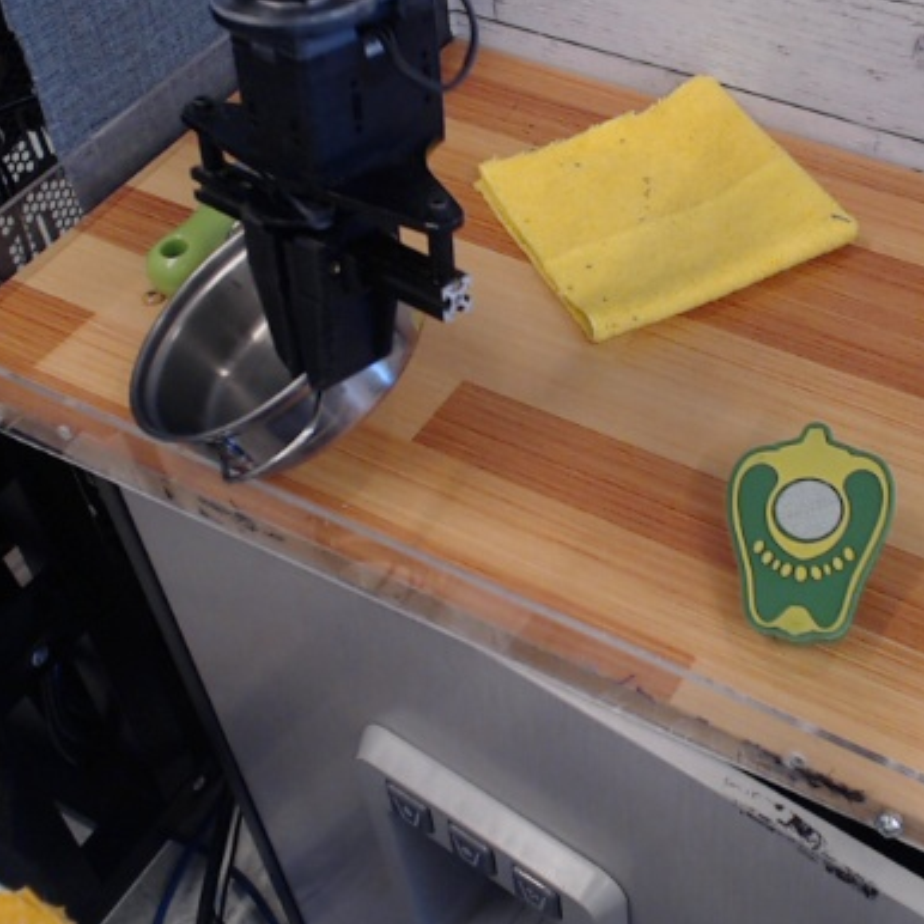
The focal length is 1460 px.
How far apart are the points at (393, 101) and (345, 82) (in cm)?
1.8
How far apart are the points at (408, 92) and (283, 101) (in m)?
0.034
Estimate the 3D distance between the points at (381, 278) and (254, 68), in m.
0.060
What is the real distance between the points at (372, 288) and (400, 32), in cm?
6.5
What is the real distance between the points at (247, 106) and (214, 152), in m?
0.044
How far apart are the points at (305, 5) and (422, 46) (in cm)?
3.9
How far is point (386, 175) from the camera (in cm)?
36.9
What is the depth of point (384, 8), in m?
0.359
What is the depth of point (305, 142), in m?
0.357
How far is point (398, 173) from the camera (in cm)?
37.0
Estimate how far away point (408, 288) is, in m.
0.366
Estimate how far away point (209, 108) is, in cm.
40.4
